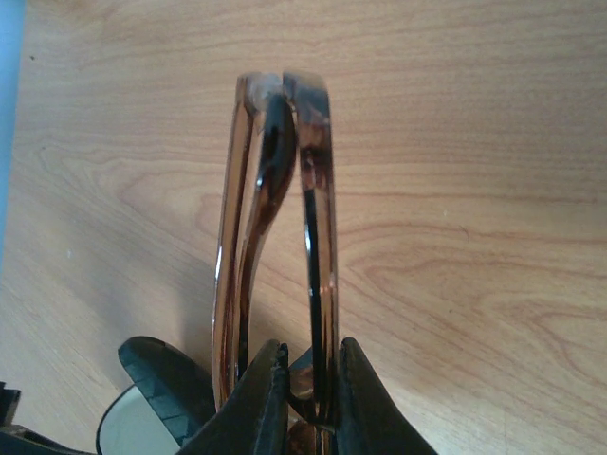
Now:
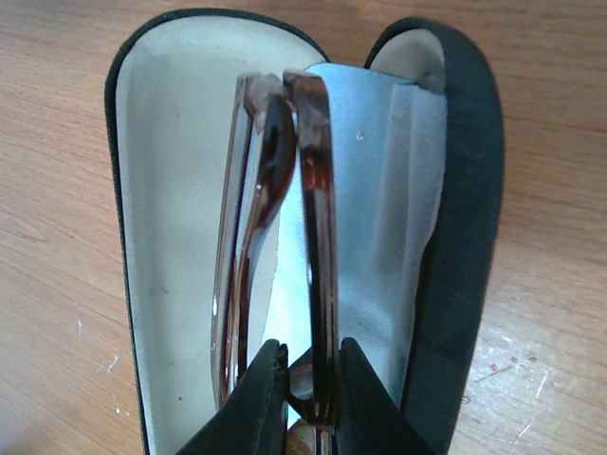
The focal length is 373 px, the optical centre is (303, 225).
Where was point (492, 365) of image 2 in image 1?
out of view
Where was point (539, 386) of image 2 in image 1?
out of view
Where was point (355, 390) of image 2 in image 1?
on the gripper
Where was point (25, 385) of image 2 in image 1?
out of view
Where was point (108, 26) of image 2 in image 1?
[161, 287]
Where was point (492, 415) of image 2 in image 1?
out of view
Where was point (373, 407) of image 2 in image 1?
on the gripper
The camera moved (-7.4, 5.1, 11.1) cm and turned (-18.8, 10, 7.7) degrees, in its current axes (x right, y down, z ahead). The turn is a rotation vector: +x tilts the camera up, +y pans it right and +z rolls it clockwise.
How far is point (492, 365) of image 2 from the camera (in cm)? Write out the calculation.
In image 1: out of view, so can't triangulate
Depth by eye ≈ 11.3 cm
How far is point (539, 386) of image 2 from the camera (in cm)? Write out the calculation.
In image 1: out of view, so can't triangulate
Depth by eye ≈ 10.9 cm
